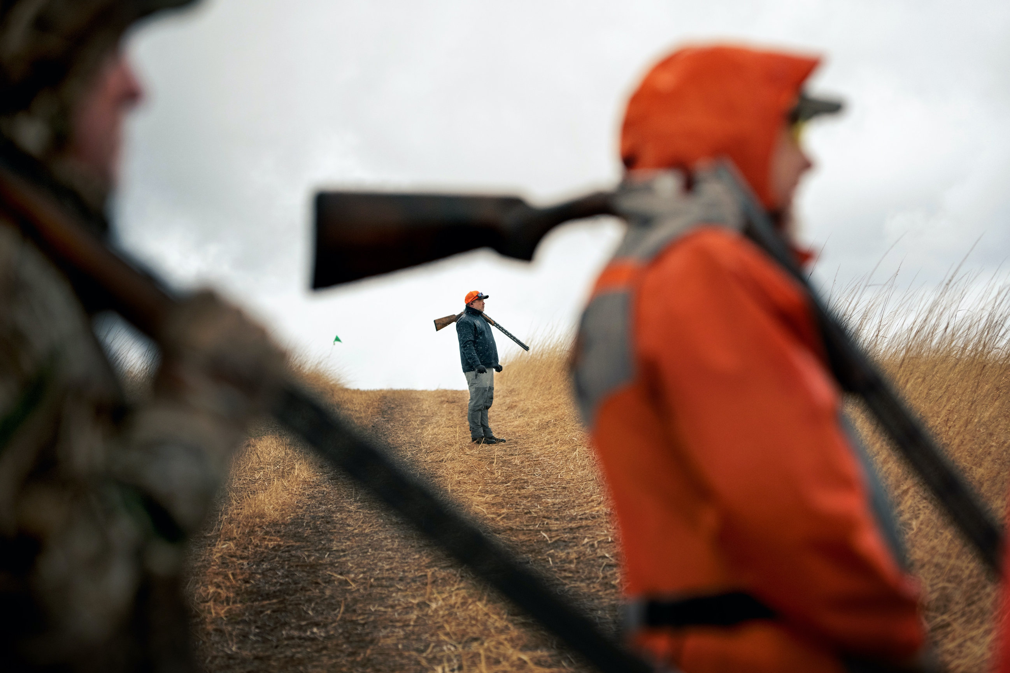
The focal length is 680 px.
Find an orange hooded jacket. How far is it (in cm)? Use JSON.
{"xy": [738, 410], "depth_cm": 93.1}
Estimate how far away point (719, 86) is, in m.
1.234
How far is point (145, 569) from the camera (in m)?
0.897
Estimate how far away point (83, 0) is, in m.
0.956
